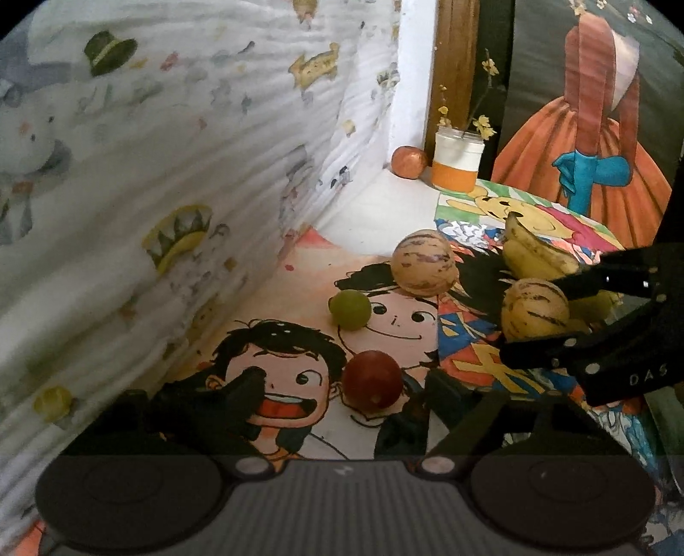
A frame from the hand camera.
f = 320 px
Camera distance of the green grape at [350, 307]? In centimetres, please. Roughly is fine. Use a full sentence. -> From where the picture was taken, the green grape at [350, 307] is about 20 cm away.
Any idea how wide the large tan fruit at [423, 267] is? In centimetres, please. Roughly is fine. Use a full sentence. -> A grasp on the large tan fruit at [423, 267] requires a jaw opening of about 5 cm.
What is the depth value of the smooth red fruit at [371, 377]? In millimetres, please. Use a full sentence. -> The smooth red fruit at [371, 377] lies at roughly 145 mm from the camera.
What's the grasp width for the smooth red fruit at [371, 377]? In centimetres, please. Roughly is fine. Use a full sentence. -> The real-world width of the smooth red fruit at [371, 377] is close to 3 cm.
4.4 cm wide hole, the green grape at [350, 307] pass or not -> yes
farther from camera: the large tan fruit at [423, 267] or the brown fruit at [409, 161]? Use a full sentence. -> Between the large tan fruit at [423, 267] and the brown fruit at [409, 161], the object deeper in the scene is the brown fruit.
